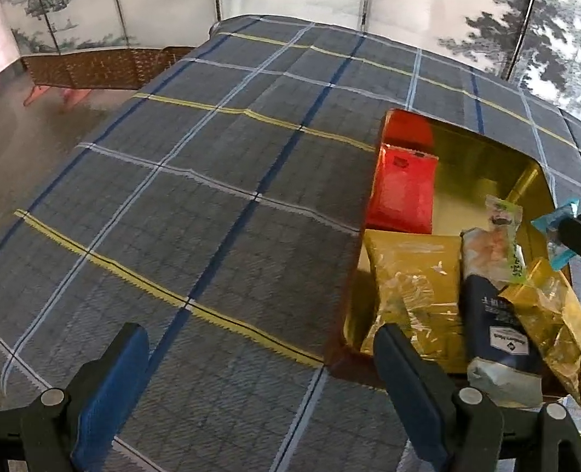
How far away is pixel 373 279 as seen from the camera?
19.7cm

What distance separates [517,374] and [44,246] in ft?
1.197

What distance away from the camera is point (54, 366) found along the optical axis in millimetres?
185

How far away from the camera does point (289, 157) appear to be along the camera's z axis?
318mm

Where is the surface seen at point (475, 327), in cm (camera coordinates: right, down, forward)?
(10.2, 4.9, 16.0)

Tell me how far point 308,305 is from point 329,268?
3.5 cm

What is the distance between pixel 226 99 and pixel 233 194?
6.32 inches

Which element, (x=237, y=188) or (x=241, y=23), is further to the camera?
(x=241, y=23)

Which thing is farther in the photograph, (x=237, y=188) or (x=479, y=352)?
(x=237, y=188)

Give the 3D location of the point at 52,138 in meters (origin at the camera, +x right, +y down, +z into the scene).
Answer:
(-1.196, -0.505, 1.352)

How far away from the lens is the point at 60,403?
0.197 ft

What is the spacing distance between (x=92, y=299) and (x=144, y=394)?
0.086 meters

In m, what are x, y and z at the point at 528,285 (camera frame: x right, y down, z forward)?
(0.145, 0.029, 0.167)

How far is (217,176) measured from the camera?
0.299m

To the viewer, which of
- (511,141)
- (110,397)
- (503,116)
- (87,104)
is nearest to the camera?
(110,397)

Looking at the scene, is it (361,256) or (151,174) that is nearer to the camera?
(361,256)

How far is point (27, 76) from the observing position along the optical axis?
71.93 inches

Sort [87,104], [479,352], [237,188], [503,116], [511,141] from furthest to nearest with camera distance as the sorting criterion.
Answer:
[87,104], [503,116], [511,141], [237,188], [479,352]

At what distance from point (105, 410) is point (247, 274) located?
0.576ft

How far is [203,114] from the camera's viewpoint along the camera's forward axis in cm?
35.8

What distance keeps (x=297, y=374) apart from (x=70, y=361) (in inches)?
6.28

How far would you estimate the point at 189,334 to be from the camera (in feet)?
0.698

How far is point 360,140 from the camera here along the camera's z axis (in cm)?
34.0
